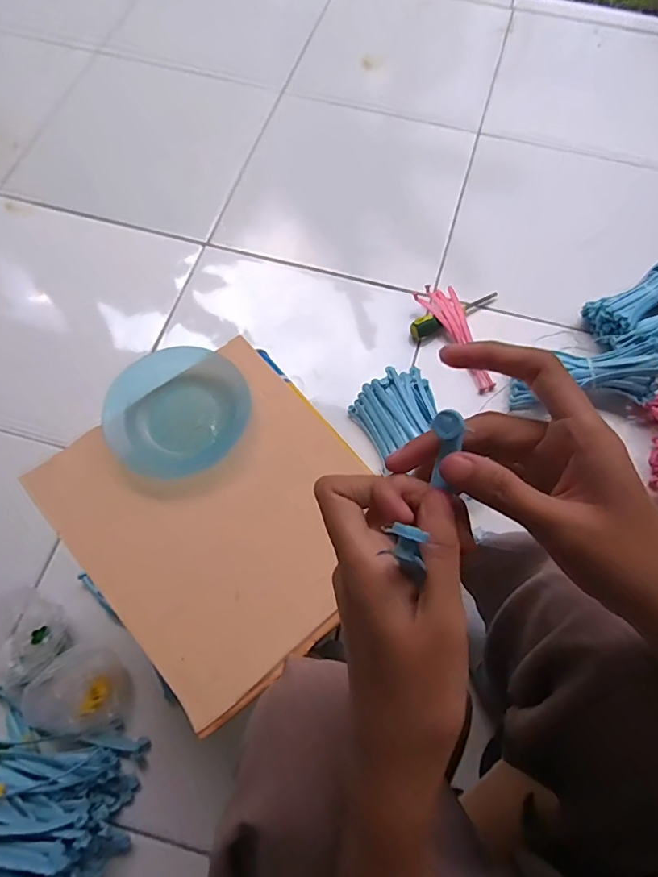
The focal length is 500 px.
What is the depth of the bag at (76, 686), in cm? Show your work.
Endpoints: (20, 693), (134, 692)
True size ≈ 13.3 cm
Size in pixels = √((134 - 20)² + (693 - 692)²) = 114 px
Depth = focal length · true size / size in pixels = 500 · 13.3 / 114 = 58.3 cm
